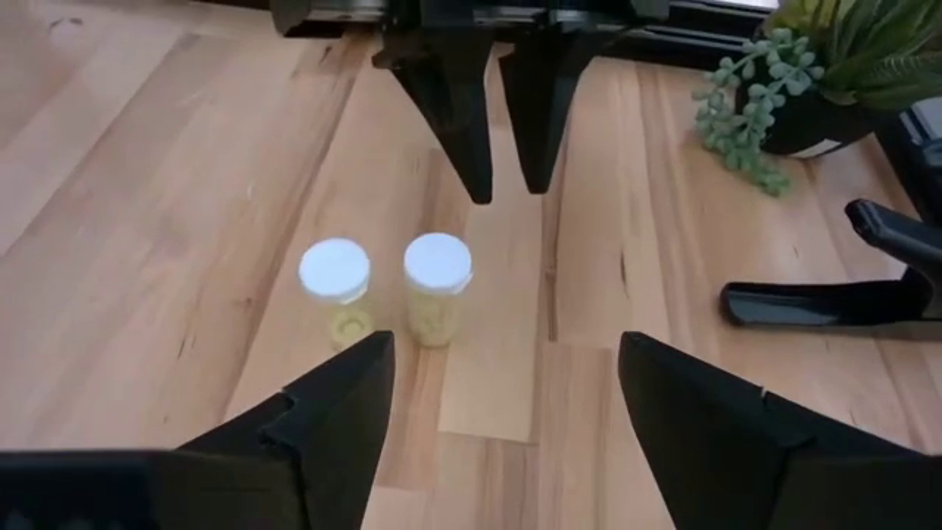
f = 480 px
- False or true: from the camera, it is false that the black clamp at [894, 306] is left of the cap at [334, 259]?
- True
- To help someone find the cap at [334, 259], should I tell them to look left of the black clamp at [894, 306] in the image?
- Yes
